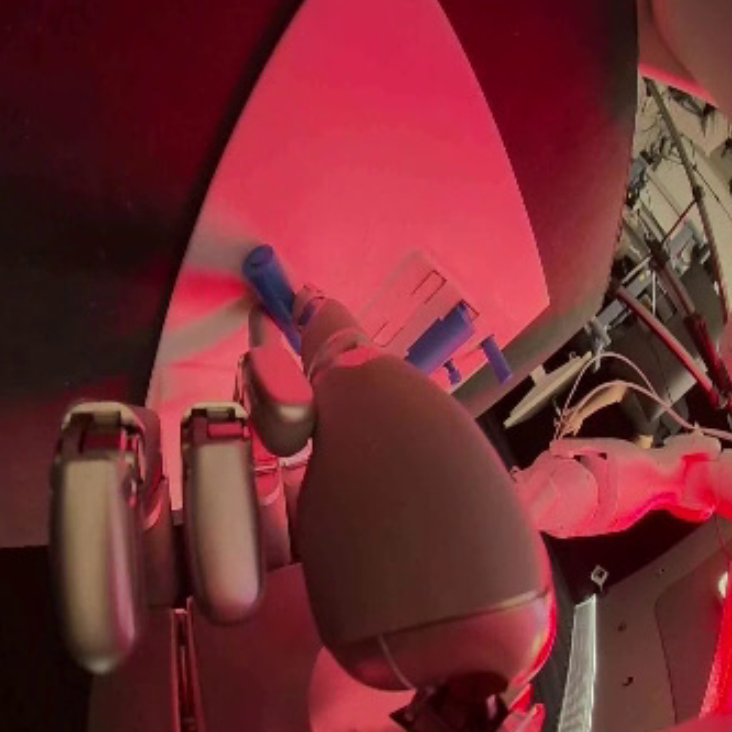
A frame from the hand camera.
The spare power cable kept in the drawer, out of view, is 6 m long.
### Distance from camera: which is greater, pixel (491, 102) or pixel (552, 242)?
Pixel (552, 242)

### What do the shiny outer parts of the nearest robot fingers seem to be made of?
They seem to be made of metal or a smooth, metallic-looking plastic.

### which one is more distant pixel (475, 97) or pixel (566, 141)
Pixel (566, 141)

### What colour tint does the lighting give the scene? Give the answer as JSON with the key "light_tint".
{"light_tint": "red"}

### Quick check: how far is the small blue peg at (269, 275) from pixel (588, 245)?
Roughly 36.9 cm

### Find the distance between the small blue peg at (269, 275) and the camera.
Roughly 11.4 cm

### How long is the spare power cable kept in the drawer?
The spare power cable is 6 m long.

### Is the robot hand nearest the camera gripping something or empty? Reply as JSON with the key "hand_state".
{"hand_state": "gripping something"}

